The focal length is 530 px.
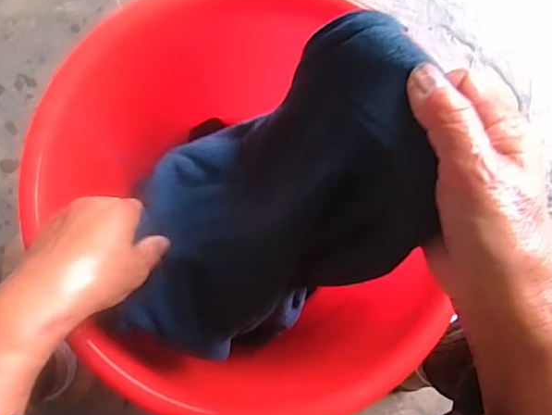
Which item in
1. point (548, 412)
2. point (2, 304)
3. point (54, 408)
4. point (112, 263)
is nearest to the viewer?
point (548, 412)

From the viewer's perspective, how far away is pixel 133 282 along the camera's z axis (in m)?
0.34

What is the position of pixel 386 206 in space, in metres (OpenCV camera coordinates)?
(0.055, -0.001, 0.271)

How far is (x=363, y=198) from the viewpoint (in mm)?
275

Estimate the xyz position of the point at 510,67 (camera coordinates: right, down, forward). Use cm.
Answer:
(34.4, -20.6, 81.1)

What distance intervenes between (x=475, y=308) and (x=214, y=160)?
0.761 ft

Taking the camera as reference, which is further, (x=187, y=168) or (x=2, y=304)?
(x=187, y=168)

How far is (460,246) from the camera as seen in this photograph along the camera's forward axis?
24.6 centimetres

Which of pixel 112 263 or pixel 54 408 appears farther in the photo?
pixel 54 408

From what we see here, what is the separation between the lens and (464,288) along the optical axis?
0.26 metres

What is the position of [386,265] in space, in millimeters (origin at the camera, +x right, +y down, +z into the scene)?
(60, 32, 297)

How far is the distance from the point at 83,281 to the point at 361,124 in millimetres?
187

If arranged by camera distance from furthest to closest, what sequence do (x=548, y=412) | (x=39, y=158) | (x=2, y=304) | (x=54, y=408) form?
1. (x=54, y=408)
2. (x=39, y=158)
3. (x=2, y=304)
4. (x=548, y=412)

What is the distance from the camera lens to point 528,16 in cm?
81.9

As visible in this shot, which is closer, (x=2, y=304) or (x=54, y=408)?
(x=2, y=304)

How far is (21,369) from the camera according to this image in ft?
0.93

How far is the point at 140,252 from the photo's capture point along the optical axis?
0.35m

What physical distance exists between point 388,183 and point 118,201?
194 mm

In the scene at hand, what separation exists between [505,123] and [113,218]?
240 mm

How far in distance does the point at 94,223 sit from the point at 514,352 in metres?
0.25

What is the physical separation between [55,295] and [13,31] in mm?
605

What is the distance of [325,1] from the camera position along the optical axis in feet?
1.36

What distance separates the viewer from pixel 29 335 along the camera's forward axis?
287mm
